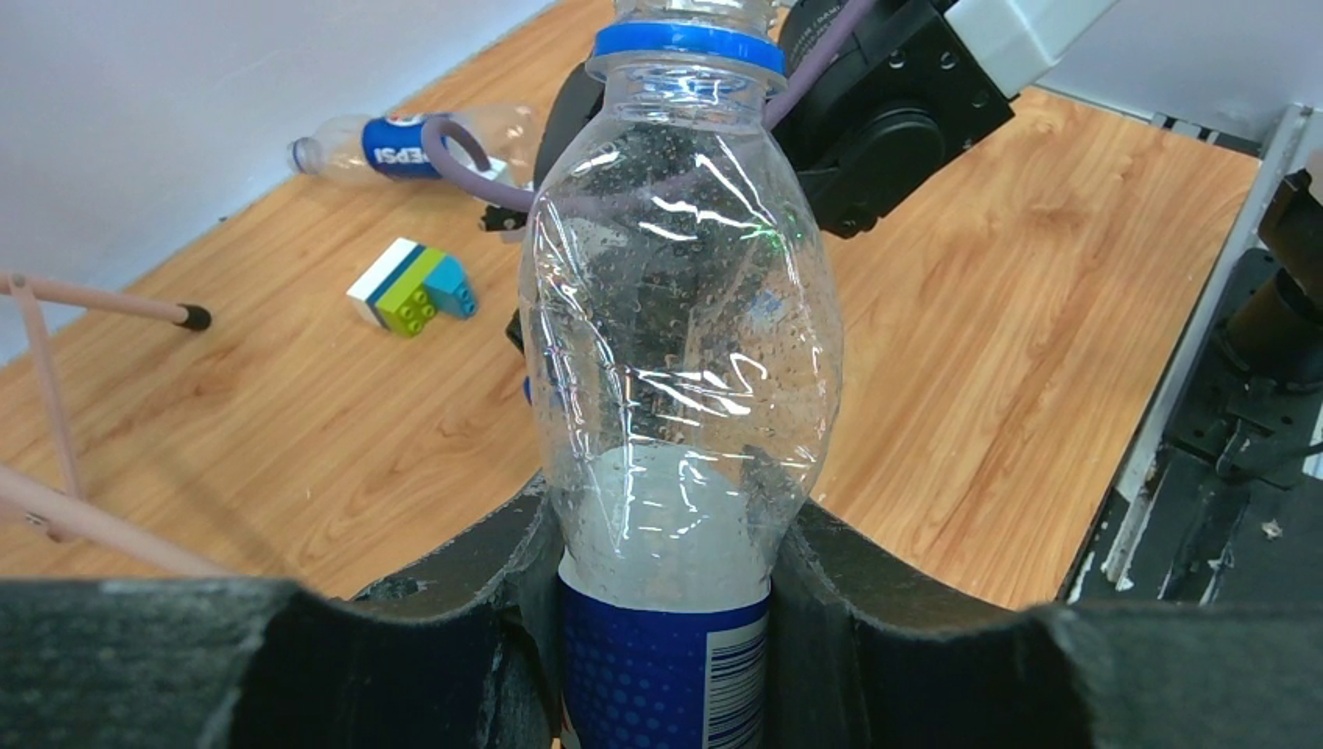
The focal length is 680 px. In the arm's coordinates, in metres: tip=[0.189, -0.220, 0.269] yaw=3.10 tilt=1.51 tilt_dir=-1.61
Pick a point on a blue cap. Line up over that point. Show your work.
Blue cap: at (635, 35)
Where the gripper would land: (667, 459)
Error right in the picture ≈ 0.002 m
Error up in the picture ≈ 0.021 m
Picture right, in the arm's axes = (cos(yaw), sin(yaw)) = (cos(3.10), sin(3.10)) = (-0.999, 0.042)
Picture up, in the arm's axes = (-sin(yaw), cos(yaw)) = (-0.042, -0.999)
Move = error right × picture right + error up × picture up = 0.002 × (-0.999, 0.042) + 0.021 × (-0.042, -0.999) = (-0.003, -0.021) m
Target = tip + move = (0.189, -0.220) + (-0.003, -0.021) = (0.186, -0.241) m
Distance to move = √((-0.003)² + (-0.021)²) = 0.021 m
Lined up before moving (within 0.02 m)? 0.021 ≥ 0.02, so no
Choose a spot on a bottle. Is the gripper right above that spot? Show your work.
Bottle: at (677, 292)
Where the gripper would land: (667, 459)
Error right in the picture ≈ 0.006 m
Error up in the picture ≈ -0.010 m (as if seen from straight overhead; perspective puts the point's pixel above the landing spot)
Picture right, in the arm's axes = (cos(yaw), sin(yaw)) = (cos(3.10), sin(3.10)) = (-0.999, 0.042)
Picture up, in the arm's axes = (-sin(yaw), cos(yaw)) = (-0.042, -0.999)
Move = error right × picture right + error up × picture up = 0.006 × (-0.999, 0.042) + (-0.010) × (-0.042, -0.999) = (-0.006, 0.010) m
Target = tip + move = (0.189, -0.220) + (-0.006, 0.010) = (0.183, -0.210) m
Distance to move = √((-0.006)² + 0.010²) = 0.012 m
Lined up (within 0.02 m)? 0.012 < 0.02, so yes
